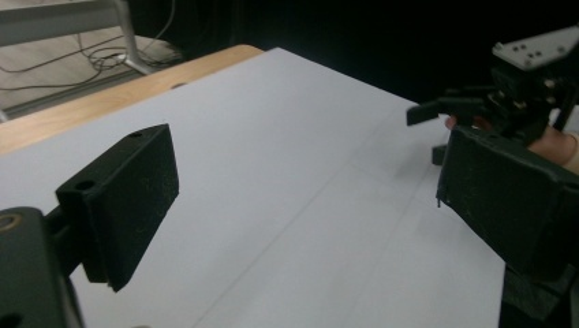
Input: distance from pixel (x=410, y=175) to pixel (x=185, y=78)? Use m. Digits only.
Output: 0.433
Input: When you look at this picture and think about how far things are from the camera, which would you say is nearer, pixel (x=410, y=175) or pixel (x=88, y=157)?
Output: pixel (x=88, y=157)
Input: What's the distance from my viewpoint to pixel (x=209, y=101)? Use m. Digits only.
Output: 0.469
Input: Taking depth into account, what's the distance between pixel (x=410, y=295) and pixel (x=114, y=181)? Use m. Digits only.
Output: 0.273
